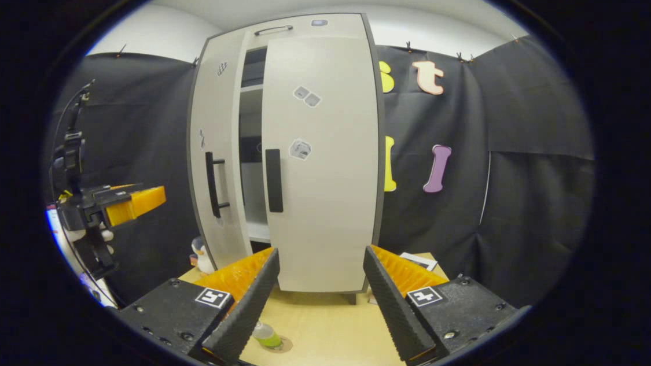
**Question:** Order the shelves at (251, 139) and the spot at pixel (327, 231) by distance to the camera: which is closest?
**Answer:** spot at pixel (327, 231)

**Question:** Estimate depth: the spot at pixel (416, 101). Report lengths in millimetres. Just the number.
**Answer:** 775

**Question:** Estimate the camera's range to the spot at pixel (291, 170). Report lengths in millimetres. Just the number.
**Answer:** 374

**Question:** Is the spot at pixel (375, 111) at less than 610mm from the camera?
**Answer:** Yes

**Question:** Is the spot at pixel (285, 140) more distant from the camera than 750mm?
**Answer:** No

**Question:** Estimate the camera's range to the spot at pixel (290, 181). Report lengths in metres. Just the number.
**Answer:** 0.381

